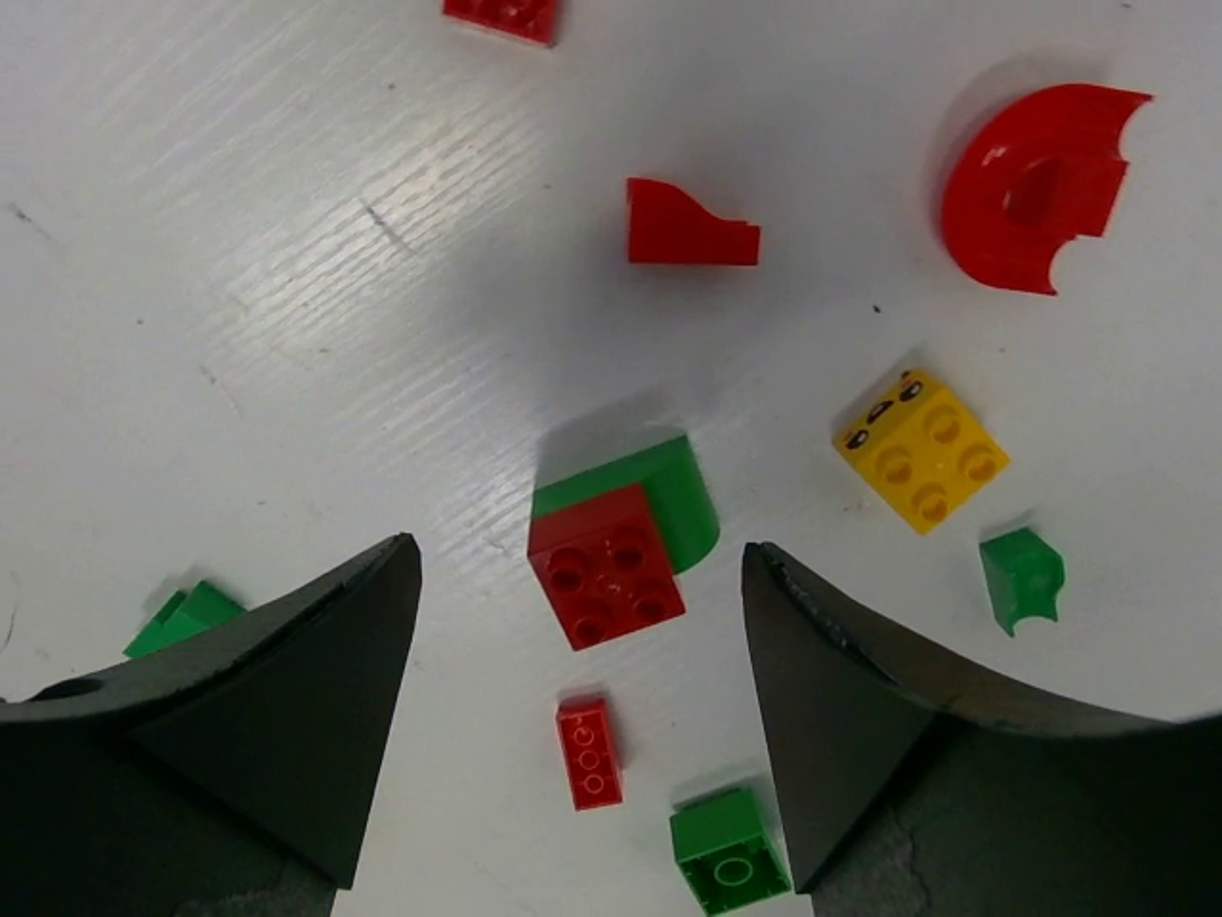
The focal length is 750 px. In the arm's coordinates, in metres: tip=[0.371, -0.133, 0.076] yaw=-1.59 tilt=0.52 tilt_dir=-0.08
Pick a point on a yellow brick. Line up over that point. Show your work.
Yellow brick: pixel (921, 446)
Going straight down, the gripper lands at: (582, 440)
Gap right in the image ≈ 0.091 m
Gap up in the image ≈ 0.005 m
Image right, in the arm's axes = (cos(yaw), sin(yaw)) = (cos(-1.59), sin(-1.59)) = (-0.019, -1.000)
Image up, in the arm's axes = (-sin(yaw), cos(yaw)) = (1.000, -0.019)
Move = gap right × image right + gap up × image up = 0.091 × (-0.019, -1.000) + 0.005 × (1.000, -0.019) = (0.003, -0.091) m
New position = tip + move = (0.371, -0.133) + (0.003, -0.091) = (0.374, -0.224) m
Length of the move = √(0.003² + (-0.091)²) = 0.091 m
Already lined up (within 0.02 m)? 0.091 ≥ 0.02, so no
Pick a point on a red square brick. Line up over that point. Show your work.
Red square brick: pixel (608, 566)
Going straight down, the gripper lands at: (582, 440)
Gap right in the image ≈ 0.007 m
Gap up in the image ≈ -0.021 m
Image right, in the arm's axes = (cos(yaw), sin(yaw)) = (cos(-1.59), sin(-1.59)) = (-0.019, -1.000)
Image up, in the arm's axes = (-sin(yaw), cos(yaw)) = (1.000, -0.019)
Move = gap right × image right + gap up × image up = 0.007 × (-0.019, -1.000) + (-0.021) × (1.000, -0.019) = (-0.021, -0.007) m
New position = tip + move = (0.371, -0.133) + (-0.021, -0.007) = (0.350, -0.140) m
Length of the move = √((-0.021)² + (-0.007)²) = 0.022 m
Already lined up (within 0.02 m)? 0.022 ≥ 0.02, so no
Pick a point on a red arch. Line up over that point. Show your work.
Red arch: pixel (1041, 182)
Going straight down, the gripper lands at: (582, 440)
Gap right in the image ≈ 0.111 m
Gap up in the image ≈ 0.070 m
Image right, in the arm's axes = (cos(yaw), sin(yaw)) = (cos(-1.59), sin(-1.59)) = (-0.019, -1.000)
Image up, in the arm's axes = (-sin(yaw), cos(yaw)) = (1.000, -0.019)
Move = gap right × image right + gap up × image up = 0.111 × (-0.019, -1.000) + 0.070 × (1.000, -0.019) = (0.068, -0.112) m
New position = tip + move = (0.371, -0.133) + (0.068, -0.112) = (0.439, -0.245) m
Length of the move = √(0.068² + (-0.112)²) = 0.131 m
Already lined up (within 0.02 m)? 0.131 ≥ 0.02, so no
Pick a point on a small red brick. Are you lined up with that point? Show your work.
Small red brick: pixel (589, 751)
Going straight down, the gripper lands at: (582, 440)
Gap right in the image ≈ 0.002 m
Gap up in the image ≈ -0.103 m
Image right, in the arm's axes = (cos(yaw), sin(yaw)) = (cos(-1.59), sin(-1.59)) = (-0.019, -1.000)
Image up, in the arm's axes = (-sin(yaw), cos(yaw)) = (1.000, -0.019)
Move = gap right × image right + gap up × image up = 0.002 × (-0.019, -1.000) + (-0.103) × (1.000, -0.019) = (-0.103, 0.000) m
New position = tip + move = (0.371, -0.133) + (-0.103, 0.000) = (0.268, -0.133) m
Length of the move = √((-0.103)² + 0.000²) = 0.103 m
Lined up (within 0.02 m)? 0.103 ≥ 0.02, so no
